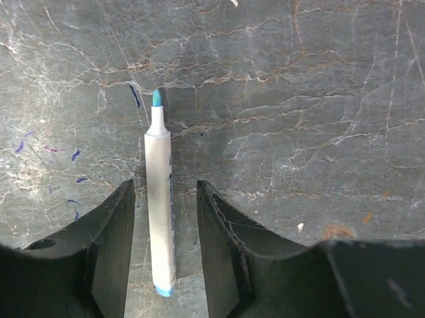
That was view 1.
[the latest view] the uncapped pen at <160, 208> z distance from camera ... 15.7 cm.
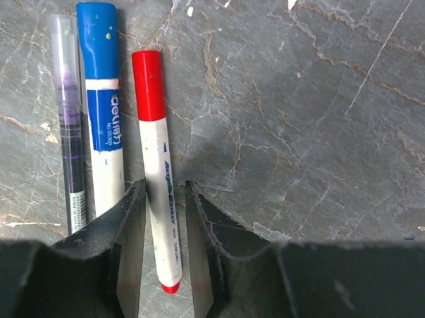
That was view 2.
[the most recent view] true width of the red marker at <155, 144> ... 1.3 cm.
